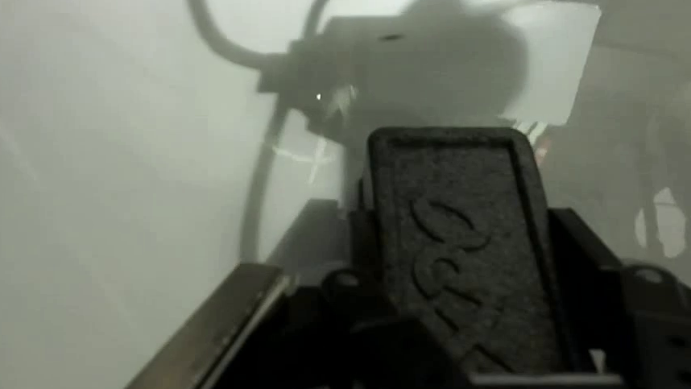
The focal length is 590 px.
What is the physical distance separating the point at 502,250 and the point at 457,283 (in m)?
0.016

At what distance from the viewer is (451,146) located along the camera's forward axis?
0.171 meters

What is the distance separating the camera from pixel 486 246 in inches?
6.05

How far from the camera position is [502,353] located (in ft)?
0.452

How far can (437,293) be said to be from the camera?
14.5 centimetres

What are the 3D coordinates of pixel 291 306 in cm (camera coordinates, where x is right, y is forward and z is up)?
(-1.1, 12.2, -2.3)

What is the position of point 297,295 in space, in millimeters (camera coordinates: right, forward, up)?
(-10, 126, -21)

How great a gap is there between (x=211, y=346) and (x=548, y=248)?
0.304 ft

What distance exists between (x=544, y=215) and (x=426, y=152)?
37 mm

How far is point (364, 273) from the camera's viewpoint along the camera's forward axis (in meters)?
0.126

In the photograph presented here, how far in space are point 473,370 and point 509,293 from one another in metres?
0.022

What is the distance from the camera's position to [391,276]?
146 millimetres

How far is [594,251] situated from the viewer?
0.452 ft

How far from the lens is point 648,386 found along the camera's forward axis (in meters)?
0.086

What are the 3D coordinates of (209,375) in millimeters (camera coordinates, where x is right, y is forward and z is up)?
(-21, 93, -28)

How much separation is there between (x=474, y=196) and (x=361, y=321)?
0.071m

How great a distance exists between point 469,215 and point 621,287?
47mm

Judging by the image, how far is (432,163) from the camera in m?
0.168
